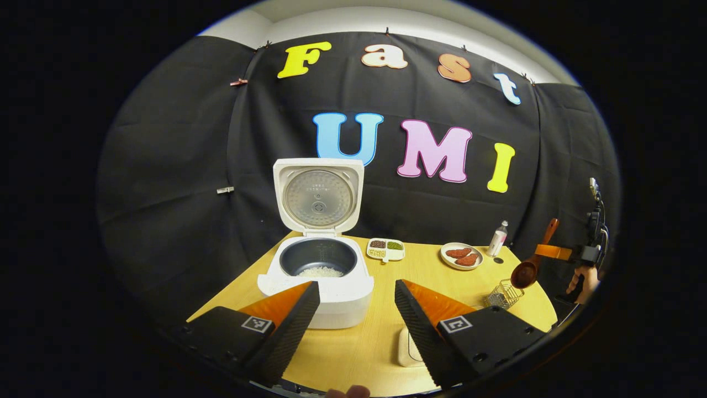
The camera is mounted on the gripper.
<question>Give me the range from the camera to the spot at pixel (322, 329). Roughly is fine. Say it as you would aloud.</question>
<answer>Thirty-two centimetres.</answer>
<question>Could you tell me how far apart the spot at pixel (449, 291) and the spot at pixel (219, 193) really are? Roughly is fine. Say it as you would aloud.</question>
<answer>One hundred fourteen centimetres.</answer>
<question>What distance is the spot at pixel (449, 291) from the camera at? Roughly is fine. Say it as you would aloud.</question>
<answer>Forty-four centimetres.</answer>
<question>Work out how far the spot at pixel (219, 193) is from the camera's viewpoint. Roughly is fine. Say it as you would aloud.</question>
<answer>Seventy-four centimetres.</answer>
